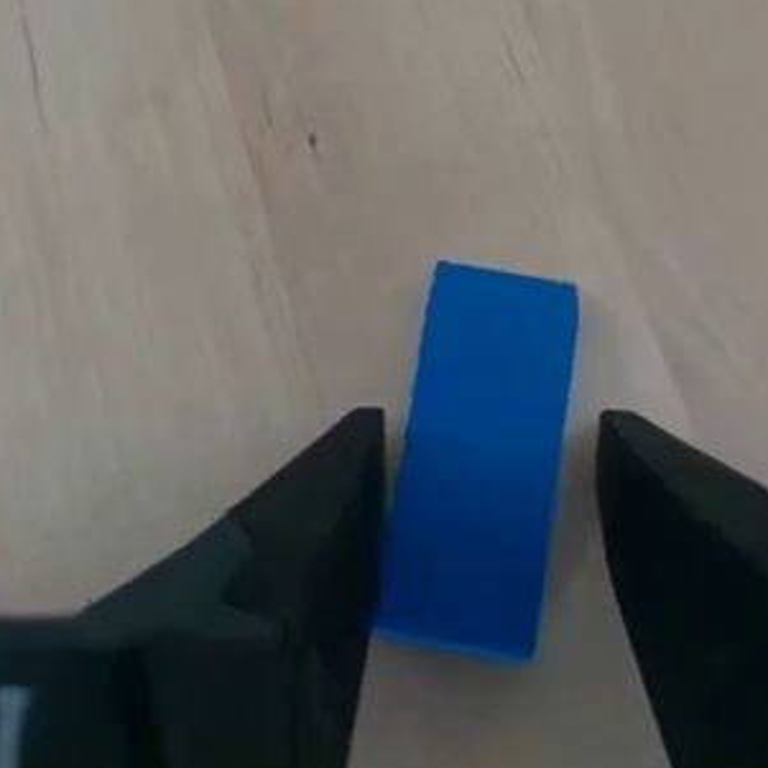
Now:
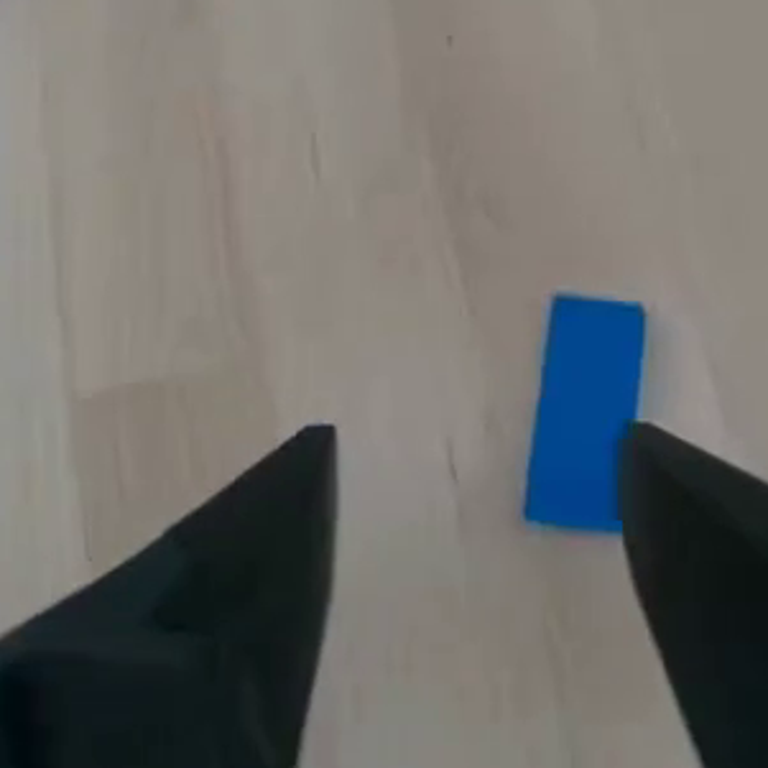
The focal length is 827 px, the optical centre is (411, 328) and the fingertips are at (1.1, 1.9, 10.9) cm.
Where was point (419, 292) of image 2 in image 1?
[208, 268]
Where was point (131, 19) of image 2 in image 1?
out of view
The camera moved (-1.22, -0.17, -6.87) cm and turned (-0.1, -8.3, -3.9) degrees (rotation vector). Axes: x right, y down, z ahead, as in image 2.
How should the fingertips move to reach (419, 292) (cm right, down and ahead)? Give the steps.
Match in image 1: (208, 268)
Lens distortion: small
With the camera's turn undone = (208, 268) rotated by (0.1, 8.3, 3.9) degrees = (336, 259)
Parallax in x = 336 - 419 = -83 px
Pixels from centre = 336 - 411 = -75 px
Depth = (focal length * move right - pixels from centre * move ahead) / parallax = (827 * (-1.22) - (-75) * (-6.87)) / (-83) = (-1008.94 - 515.25) / (-83) = -1524.19 / (-83) = 18.4 cm
Right of the camera = (x - centre x) * depth / focal length = (419 - 411) * 18.4 / 827 = 0.2 cm
Down from the camera = (y - centre y) * depth / focal length = (292 - 328) * 18.4 / 827 = -0.8 cm
Offset = (right, down, depth) - fingertips = (0.2, -0.8, 18.4) - (1.1, 1.9, 10.9) = (-0.9, -2.7, 7.5) cm
Between the fingers? no
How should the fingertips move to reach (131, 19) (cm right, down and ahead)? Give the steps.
Match in image 1: out of view, so can't triangulate
Depth ≈ 21.4 cm
Right of the camera = (x - centre x) * depth / focal length = (131 - 411) * 21.4 / 827 = -7.2 cm
Down from the camera = (y - centre y) * depth / focal length = (19 - 328) * 21.4 / 827 = -8.0 cm
Offset = (right, down, depth) - fingertips = (-7.2, -8.0, 21.4) - (1.1, 1.9, 10.9) = (-8.3, -9.9, 10.5) cm
Between the fingers? no
